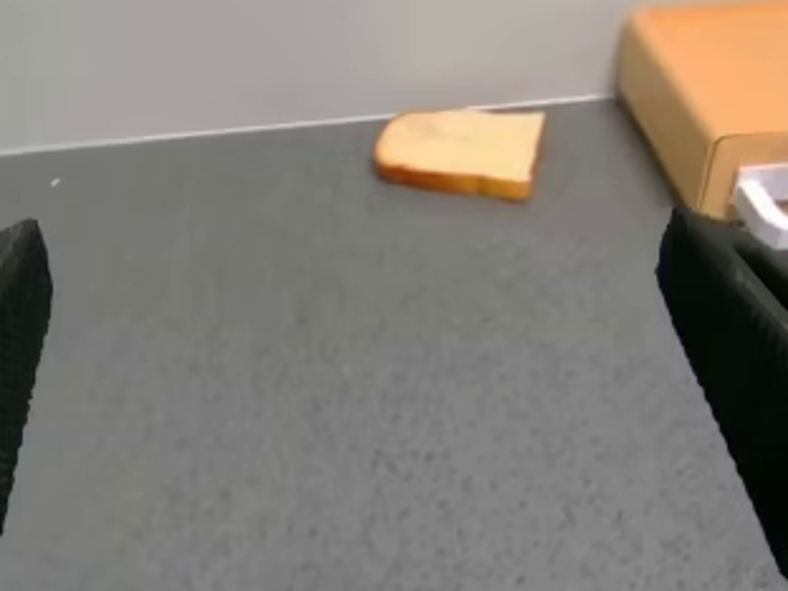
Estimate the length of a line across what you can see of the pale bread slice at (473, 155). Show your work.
True size ≈ 13.0 cm
Opposite edges: (375, 155), (536, 155)
Apparent size = 536 - 375 = 161 px
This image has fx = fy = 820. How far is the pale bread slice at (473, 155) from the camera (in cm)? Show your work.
Depth = focal length * true size / apparent size = 820 * 13.0 / 161 = 66.2 cm
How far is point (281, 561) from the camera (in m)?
0.42
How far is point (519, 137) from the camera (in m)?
0.68
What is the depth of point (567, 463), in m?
0.45
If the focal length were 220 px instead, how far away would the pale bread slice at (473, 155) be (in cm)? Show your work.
Depth = focal length * true size / apparent size = 220 * 13.0 / 161 = 17.8 cm
